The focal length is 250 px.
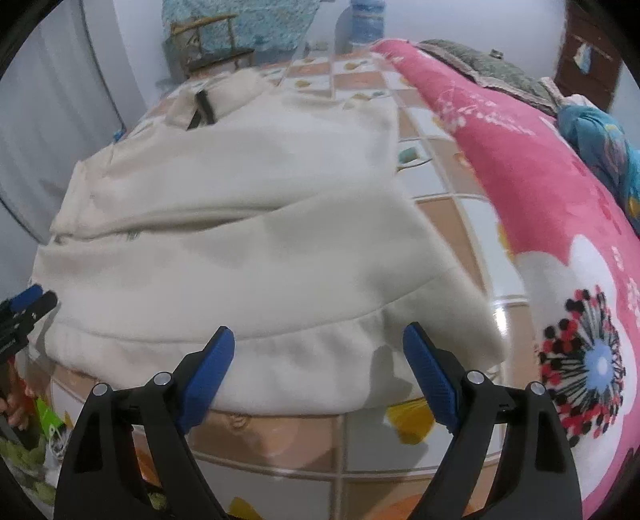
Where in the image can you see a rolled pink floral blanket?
[539, 207]

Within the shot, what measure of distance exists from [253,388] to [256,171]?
6.70 inches

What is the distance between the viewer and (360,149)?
0.21m

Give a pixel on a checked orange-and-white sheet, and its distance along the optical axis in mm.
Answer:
[440,167], 203 mm

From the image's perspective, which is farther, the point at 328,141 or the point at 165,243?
the point at 328,141

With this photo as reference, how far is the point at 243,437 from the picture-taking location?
11.9 centimetres

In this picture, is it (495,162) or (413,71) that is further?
(413,71)

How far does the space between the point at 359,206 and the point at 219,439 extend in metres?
0.18

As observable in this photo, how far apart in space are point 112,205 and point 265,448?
28.9cm

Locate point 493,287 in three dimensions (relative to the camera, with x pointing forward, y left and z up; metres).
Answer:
(0.137, -0.121, -0.016)

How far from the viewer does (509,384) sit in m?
0.10

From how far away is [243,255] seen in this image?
16.7 cm

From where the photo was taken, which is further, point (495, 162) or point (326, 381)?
point (495, 162)

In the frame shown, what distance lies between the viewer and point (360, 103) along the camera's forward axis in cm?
27.0

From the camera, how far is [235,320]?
0.495ft

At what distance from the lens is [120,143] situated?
0.29 metres

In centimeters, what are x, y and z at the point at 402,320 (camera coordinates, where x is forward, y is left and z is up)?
(12.7, -4.7, -3.0)

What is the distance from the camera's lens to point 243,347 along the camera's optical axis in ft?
0.47

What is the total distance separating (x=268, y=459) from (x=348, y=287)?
0.12 meters
